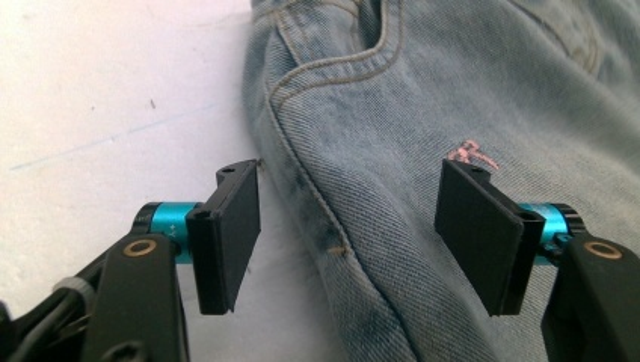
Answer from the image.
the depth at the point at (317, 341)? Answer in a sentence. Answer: The camera is separated from the point at (317, 341) by 0.101m.
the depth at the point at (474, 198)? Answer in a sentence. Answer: The camera is separated from the point at (474, 198) by 0.085m.
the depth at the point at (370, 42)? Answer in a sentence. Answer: The camera is separated from the point at (370, 42) by 0.170m.
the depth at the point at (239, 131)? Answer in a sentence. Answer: The camera is separated from the point at (239, 131) by 0.146m.
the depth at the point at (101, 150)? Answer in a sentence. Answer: The camera is separated from the point at (101, 150) by 0.130m.
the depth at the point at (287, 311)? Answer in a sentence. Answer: The camera is separated from the point at (287, 311) by 0.106m.
